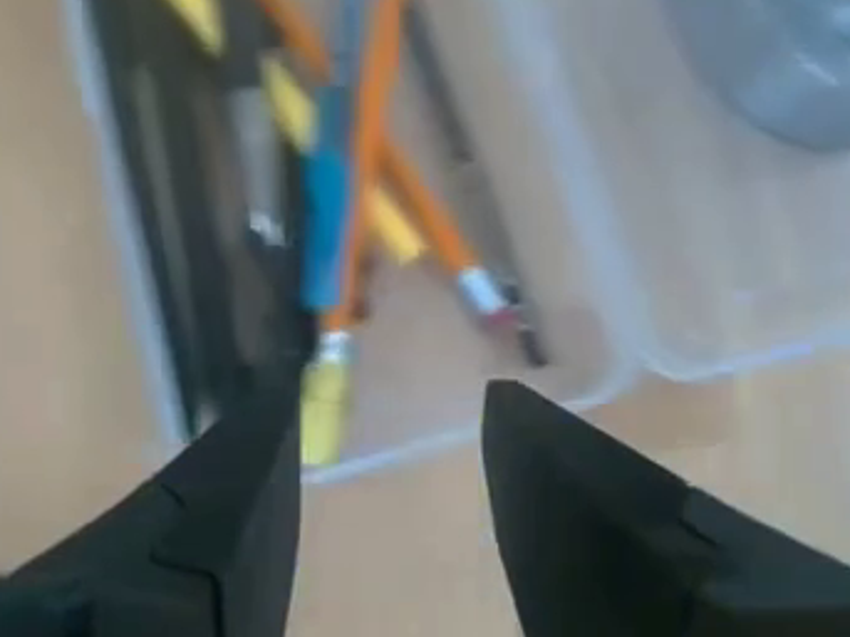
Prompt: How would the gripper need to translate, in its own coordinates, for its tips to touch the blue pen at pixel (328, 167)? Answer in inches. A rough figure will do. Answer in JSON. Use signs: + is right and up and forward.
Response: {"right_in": 0, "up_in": 0, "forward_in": 5}

